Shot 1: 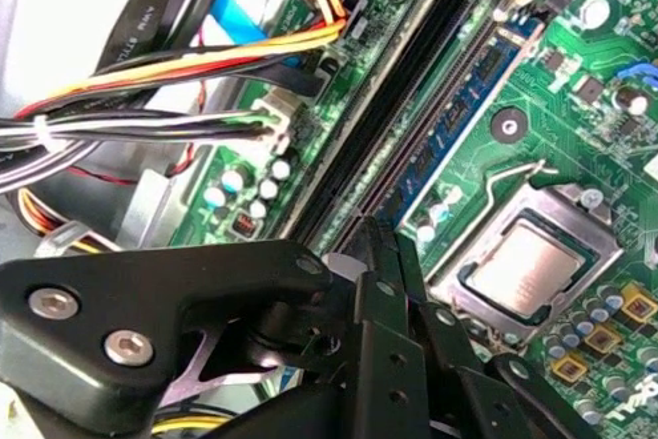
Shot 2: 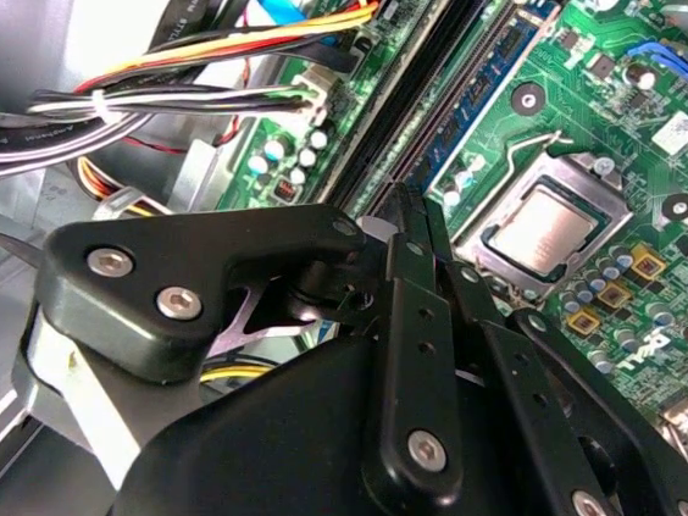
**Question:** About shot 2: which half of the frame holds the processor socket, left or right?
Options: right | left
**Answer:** right

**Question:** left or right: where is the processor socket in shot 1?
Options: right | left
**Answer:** right

